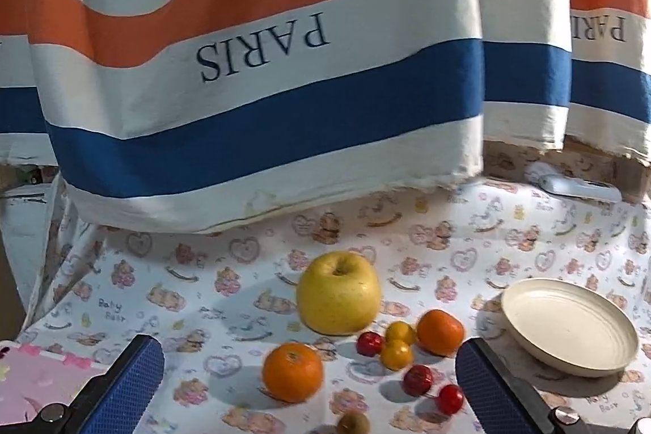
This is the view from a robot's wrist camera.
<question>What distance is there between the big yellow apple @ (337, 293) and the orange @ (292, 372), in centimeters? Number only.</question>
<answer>9.0</answer>
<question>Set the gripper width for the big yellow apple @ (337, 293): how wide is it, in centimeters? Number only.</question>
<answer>8.3</answer>
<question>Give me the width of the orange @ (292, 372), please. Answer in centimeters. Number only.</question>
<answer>4.9</answer>
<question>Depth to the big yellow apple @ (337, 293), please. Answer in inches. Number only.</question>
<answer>12.3</answer>
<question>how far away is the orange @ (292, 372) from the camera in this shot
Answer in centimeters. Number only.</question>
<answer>25.0</answer>
